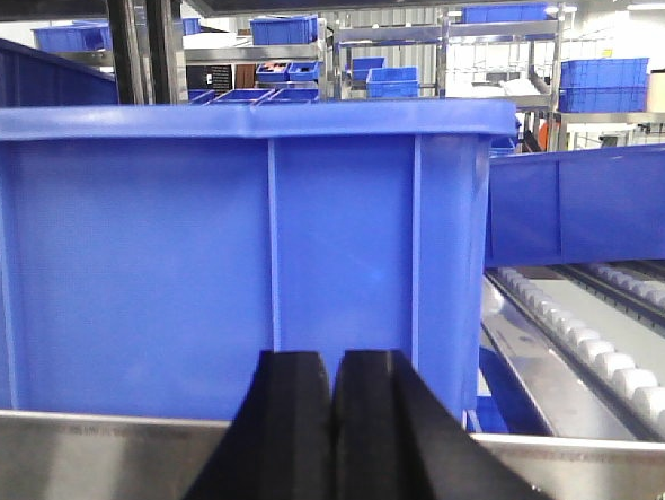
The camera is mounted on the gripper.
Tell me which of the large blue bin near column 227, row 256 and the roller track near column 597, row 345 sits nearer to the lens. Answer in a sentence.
Of the large blue bin near column 227, row 256 and the roller track near column 597, row 345, the one in front from the camera's view is the large blue bin.
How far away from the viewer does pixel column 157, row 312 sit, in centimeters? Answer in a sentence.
From the lens, pixel column 157, row 312 is about 27.8 cm away.
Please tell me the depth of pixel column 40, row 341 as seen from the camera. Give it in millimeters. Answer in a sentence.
The range from the camera to pixel column 40, row 341 is 287 mm.
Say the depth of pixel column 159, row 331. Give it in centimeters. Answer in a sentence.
From the lens, pixel column 159, row 331 is about 28.0 cm away.
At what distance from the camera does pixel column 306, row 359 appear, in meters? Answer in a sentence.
Pixel column 306, row 359 appears at a camera distance of 0.108 m.
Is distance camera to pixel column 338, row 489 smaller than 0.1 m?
yep
